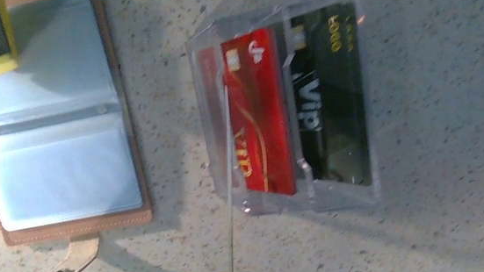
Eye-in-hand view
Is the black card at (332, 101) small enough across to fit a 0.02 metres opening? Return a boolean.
false

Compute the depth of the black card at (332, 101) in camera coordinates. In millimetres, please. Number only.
166

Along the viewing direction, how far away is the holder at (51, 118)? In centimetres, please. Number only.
21.1

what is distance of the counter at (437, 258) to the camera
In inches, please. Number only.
9.6

